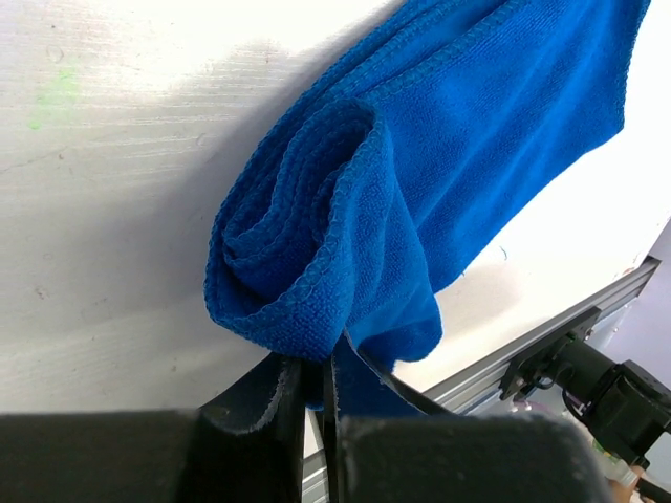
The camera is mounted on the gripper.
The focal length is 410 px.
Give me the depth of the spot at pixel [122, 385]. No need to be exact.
About 6 inches from the camera.
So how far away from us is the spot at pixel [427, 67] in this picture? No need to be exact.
6 inches, roughly.
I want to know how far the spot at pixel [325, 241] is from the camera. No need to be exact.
It's 4 inches away.
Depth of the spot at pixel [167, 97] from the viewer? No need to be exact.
It's about 5 inches away.
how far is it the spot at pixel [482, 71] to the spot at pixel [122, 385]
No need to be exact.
Somewhere around 7 inches.
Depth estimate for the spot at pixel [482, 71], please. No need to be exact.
That's 6 inches.
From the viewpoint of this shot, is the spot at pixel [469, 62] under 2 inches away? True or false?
false
